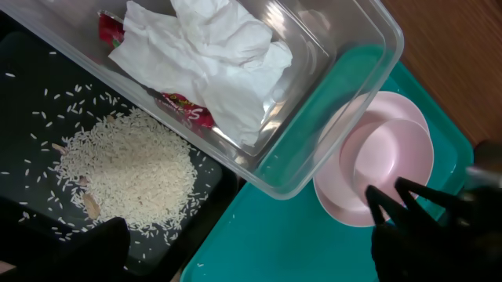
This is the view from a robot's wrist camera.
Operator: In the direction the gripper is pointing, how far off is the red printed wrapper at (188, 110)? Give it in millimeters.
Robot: roughly 170 millimeters
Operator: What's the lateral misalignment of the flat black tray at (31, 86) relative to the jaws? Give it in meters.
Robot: left by 0.208 meters
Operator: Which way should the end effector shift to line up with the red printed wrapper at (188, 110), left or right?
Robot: left
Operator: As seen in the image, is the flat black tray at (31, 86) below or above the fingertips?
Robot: above
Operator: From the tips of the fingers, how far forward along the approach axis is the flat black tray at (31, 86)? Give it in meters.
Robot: roughly 0.166 meters
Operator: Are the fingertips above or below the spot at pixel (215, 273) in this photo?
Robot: above
